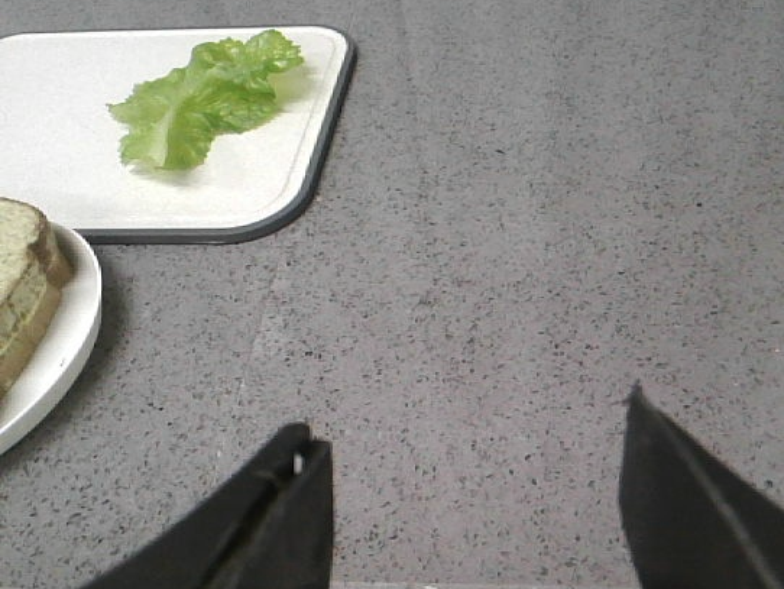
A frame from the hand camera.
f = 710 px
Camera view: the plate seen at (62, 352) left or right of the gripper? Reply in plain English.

Pretty sure it's left.

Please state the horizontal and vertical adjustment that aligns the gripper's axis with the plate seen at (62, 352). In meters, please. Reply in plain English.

You'd move 0.198 m left and 0.089 m down.

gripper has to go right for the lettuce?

No

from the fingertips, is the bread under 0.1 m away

No

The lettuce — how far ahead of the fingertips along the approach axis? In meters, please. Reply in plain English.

0.391 m or so.

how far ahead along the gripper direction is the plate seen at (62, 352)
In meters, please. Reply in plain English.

Looks like 0.217 m.

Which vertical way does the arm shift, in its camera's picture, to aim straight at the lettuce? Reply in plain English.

Up, in the camera frame.

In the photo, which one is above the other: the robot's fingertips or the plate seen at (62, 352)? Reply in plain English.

The plate seen at (62, 352) appears above the robot's fingertips in the photo.

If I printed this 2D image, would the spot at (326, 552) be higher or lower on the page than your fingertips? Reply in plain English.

The spot at (326, 552) is lower in the 2D image.

